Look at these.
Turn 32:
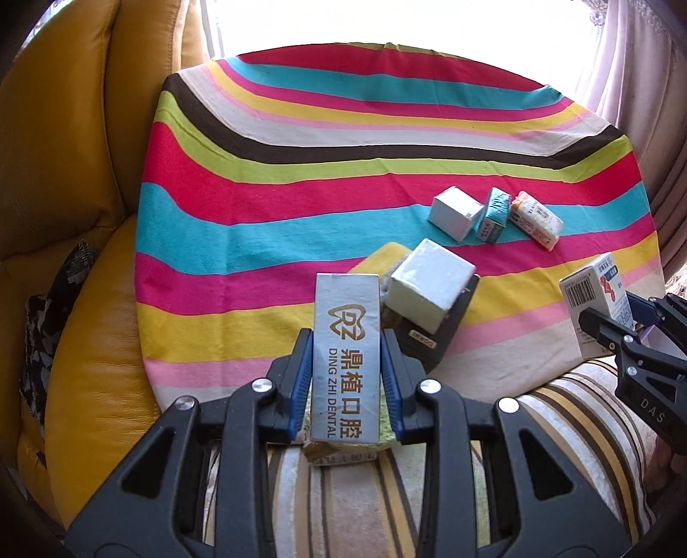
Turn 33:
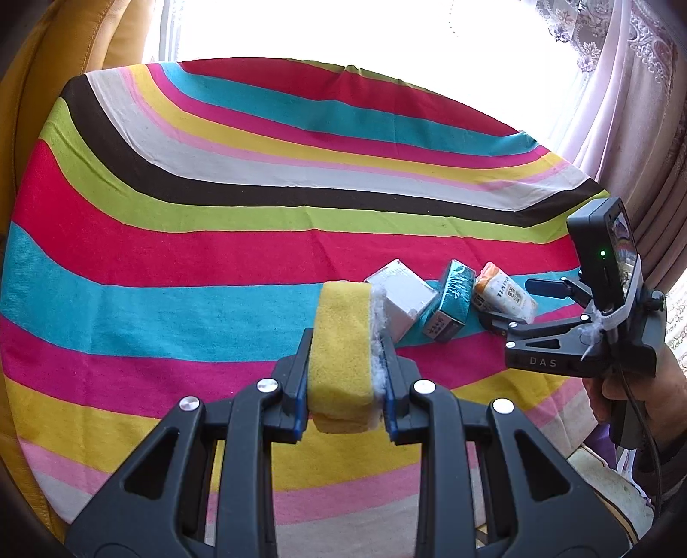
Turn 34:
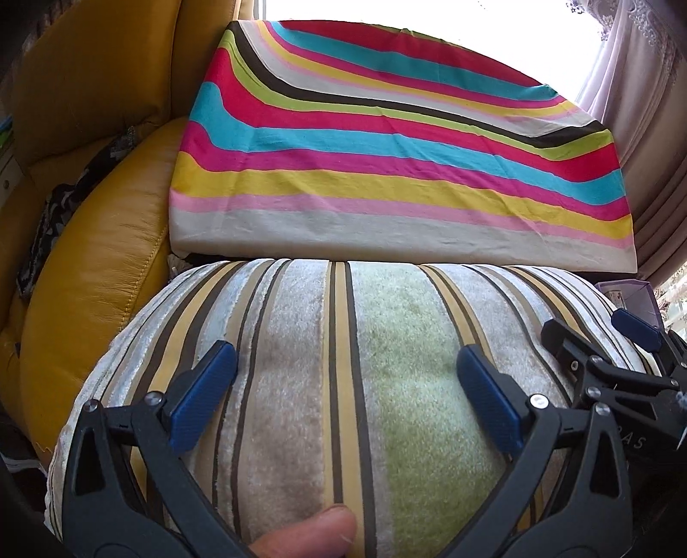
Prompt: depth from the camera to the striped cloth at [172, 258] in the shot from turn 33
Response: Approx. 197 mm

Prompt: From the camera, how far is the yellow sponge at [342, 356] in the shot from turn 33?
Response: Approx. 93 mm

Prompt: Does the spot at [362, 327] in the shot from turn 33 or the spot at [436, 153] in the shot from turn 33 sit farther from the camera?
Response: The spot at [436, 153] in the shot from turn 33

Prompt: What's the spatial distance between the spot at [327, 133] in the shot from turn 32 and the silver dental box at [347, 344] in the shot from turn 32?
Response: Approx. 376 mm

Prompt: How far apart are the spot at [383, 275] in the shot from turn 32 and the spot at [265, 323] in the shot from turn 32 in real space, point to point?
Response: Approx. 108 mm

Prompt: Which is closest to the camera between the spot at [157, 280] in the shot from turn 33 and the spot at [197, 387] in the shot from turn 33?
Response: The spot at [197, 387] in the shot from turn 33

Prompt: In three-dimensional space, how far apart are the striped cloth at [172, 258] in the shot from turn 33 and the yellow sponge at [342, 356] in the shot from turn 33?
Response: Approx. 188 mm

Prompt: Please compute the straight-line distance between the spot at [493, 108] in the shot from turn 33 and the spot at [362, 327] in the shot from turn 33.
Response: Approx. 665 mm

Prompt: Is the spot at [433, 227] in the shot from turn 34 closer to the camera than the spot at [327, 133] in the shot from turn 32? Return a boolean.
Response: True

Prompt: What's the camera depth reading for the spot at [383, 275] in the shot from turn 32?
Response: Approx. 179 mm

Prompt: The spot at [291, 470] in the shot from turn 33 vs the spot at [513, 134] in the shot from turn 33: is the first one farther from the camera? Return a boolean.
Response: False

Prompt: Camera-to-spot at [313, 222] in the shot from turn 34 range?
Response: Approx. 257 mm

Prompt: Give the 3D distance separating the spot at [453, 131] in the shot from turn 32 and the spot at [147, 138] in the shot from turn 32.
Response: Approx. 504 mm

